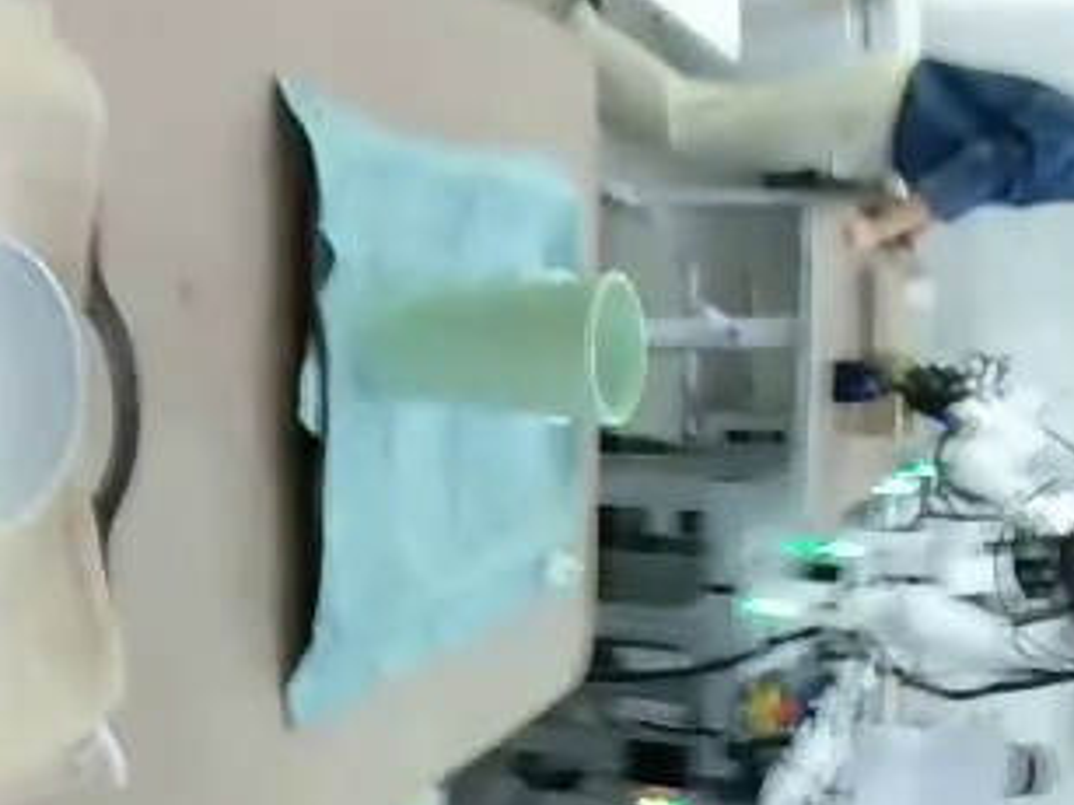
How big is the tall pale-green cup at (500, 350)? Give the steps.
Actual size ≈ 17.6 cm
Opposite edges: (355, 350), (645, 350)
Apparent size = 645 − 355 = 290 px
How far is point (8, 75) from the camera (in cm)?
47.3
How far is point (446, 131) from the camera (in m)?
0.859
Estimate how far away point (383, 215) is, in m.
0.769
